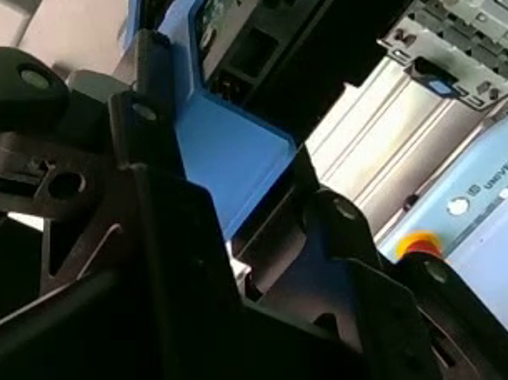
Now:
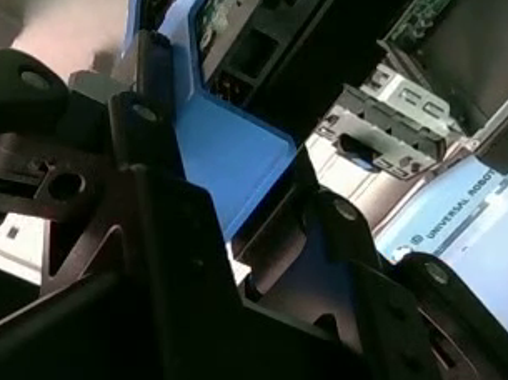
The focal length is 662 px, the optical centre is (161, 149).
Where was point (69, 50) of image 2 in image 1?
out of view
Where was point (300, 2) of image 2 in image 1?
moved
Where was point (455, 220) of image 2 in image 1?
out of view
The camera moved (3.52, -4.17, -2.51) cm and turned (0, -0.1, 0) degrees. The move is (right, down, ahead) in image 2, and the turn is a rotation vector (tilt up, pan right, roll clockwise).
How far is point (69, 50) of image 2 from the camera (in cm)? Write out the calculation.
Match in image 1: out of view, so can't triangulate
Depth by eye ≈ 49.1 cm
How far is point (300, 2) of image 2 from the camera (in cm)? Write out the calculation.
Match in image 1: it moved, so can't triangulate
Depth by eye ≈ 13.0 cm
